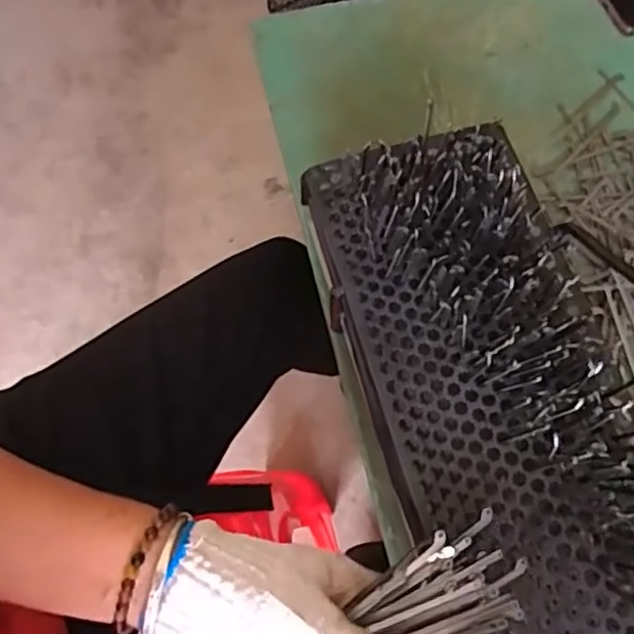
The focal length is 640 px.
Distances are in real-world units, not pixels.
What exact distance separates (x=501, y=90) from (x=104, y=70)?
104.9 cm

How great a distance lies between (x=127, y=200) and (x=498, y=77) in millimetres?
853

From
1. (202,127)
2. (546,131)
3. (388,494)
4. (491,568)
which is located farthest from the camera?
(202,127)

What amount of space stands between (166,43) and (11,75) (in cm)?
33.9

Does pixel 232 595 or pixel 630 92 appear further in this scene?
pixel 630 92

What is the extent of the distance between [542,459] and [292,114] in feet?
1.170

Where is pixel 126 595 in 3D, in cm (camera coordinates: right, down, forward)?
(-8.7, 12.7, 30.6)

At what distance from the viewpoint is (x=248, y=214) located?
1.224 m

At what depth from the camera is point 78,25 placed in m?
1.407

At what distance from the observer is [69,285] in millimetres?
1202

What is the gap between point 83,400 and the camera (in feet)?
1.806

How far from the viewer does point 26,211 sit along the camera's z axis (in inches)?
48.00

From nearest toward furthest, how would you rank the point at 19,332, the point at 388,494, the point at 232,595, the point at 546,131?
the point at 232,595 < the point at 388,494 < the point at 546,131 < the point at 19,332

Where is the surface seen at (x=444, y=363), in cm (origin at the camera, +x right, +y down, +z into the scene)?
(7.7, 2.8, 38.3)

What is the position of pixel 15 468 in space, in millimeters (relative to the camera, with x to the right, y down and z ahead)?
(-152, 76, 338)

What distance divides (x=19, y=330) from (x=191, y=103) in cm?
55.1

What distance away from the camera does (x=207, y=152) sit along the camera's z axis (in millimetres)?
1278

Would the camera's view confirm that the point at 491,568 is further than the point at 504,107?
No

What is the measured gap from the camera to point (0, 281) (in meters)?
1.198

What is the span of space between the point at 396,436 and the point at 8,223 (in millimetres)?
1074

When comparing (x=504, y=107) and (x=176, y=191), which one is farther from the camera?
(x=176, y=191)

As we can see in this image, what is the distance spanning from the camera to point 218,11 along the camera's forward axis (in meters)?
1.396

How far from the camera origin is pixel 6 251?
1211mm
